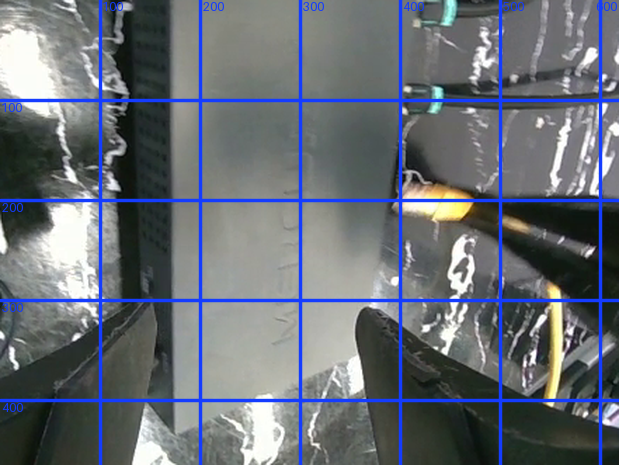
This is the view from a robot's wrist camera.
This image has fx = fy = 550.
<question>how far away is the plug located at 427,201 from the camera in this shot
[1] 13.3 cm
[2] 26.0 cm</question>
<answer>[2]</answer>
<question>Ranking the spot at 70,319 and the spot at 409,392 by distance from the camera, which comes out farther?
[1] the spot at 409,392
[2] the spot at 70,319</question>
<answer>[2]</answer>
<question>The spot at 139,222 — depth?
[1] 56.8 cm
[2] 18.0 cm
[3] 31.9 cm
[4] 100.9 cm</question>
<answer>[2]</answer>
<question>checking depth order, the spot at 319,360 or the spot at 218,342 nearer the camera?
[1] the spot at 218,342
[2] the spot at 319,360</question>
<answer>[1]</answer>
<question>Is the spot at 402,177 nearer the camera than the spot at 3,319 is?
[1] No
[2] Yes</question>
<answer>[1]</answer>
